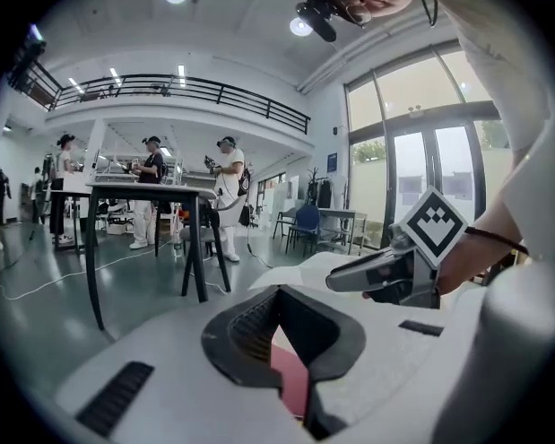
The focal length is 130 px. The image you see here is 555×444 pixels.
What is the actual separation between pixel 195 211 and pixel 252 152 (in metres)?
4.405

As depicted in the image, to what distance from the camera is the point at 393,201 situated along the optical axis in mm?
2101

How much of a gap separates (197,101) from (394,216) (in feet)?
14.793

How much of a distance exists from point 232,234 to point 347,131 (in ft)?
11.593

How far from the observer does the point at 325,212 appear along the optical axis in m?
2.210

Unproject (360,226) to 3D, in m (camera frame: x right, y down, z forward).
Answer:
(1.740, 0.099, 2.581)

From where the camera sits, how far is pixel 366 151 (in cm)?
257.0

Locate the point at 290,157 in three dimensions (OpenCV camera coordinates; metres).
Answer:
(0.468, -2.224, 4.378)

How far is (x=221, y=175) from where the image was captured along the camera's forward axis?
1611 mm

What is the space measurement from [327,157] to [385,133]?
1.439 meters

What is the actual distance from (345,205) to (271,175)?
3576 millimetres

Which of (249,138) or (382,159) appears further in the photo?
(249,138)

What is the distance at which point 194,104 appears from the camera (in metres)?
1.953

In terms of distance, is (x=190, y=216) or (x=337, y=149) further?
(x=337, y=149)

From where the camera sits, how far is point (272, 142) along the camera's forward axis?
10.184 feet

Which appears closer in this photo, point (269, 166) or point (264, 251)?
point (264, 251)

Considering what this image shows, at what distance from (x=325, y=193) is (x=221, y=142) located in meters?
2.235

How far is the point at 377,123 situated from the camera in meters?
2.144

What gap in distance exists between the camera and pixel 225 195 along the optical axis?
1578 millimetres

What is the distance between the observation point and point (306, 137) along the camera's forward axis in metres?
3.318

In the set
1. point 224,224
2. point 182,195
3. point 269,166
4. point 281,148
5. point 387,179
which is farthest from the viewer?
point 269,166

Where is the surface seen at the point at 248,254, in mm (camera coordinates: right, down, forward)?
(-420, 477, 1938)

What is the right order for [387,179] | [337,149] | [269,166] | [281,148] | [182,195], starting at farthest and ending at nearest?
[269,166] → [281,148] → [337,149] → [387,179] → [182,195]
